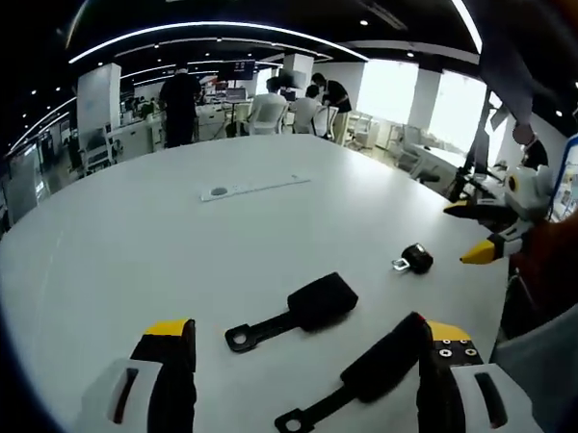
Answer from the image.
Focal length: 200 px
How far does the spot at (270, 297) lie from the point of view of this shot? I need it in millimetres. Approximately 244 millimetres
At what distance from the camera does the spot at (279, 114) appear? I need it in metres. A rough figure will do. Approximately 2.38 metres
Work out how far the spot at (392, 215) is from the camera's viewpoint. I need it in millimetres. Approximately 444 millimetres
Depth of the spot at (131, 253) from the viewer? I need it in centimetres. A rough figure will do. Approximately 27 centimetres
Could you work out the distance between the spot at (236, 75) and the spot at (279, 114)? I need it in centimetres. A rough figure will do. Approximately 113 centimetres
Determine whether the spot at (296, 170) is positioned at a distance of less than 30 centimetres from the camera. No
